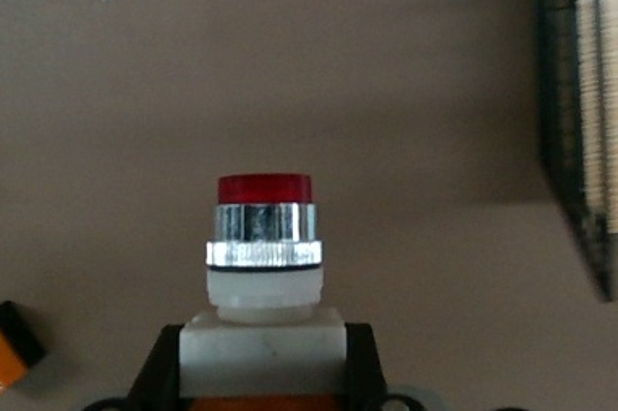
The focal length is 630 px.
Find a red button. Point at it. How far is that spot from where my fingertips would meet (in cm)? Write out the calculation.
Where the fingertips would meet: pixel (268, 359), depth: about 16.4 cm
Red button: pixel (240, 188), depth: about 15.9 cm
Forward = object depth - fingertip depth = 15.9 - 16.4 = -0.5 cm
Right of the fingertips: about -0.7 cm
Down from the fingertips: about -4.5 cm
Distance = sqrt(forward^2 + right^2 + down^2) = sqrt((-0.5)^2 + (-0.7)^2 + (-4.5)^2) = 4.6 cm
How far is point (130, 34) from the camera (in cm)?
55.1
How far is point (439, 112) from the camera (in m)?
0.492
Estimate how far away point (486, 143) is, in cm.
48.7
